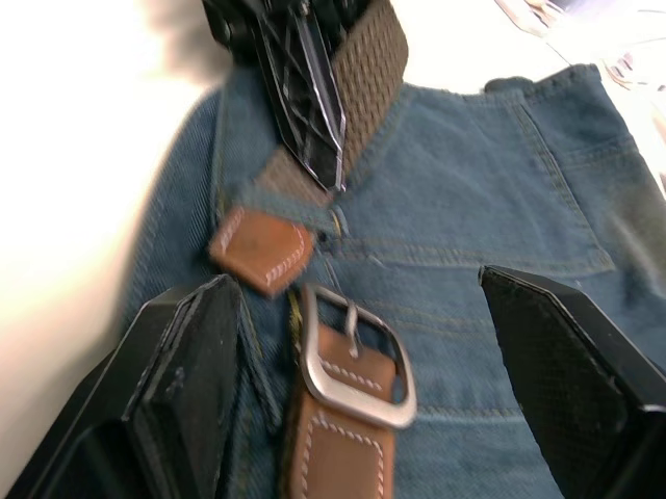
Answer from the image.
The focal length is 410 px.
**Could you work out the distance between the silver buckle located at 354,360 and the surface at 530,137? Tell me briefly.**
About 0.267 m.

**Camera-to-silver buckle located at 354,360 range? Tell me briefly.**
0.125 m, roughly.

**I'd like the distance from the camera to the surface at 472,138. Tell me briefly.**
Maybe 0.285 m.

